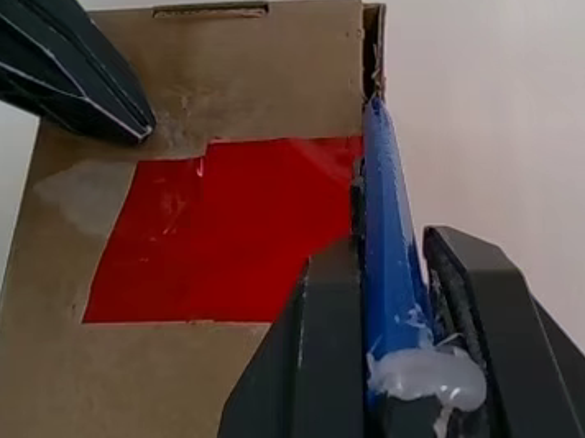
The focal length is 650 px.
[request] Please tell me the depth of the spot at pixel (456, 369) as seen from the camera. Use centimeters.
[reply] 6.2 centimeters
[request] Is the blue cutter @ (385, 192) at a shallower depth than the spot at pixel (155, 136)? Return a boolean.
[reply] true
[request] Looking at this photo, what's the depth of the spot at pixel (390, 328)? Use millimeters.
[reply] 67 millimeters
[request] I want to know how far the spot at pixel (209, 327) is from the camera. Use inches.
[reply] 5.3 inches
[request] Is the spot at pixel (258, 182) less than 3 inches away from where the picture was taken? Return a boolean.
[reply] false
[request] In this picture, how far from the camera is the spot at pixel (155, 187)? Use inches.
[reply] 6.2 inches
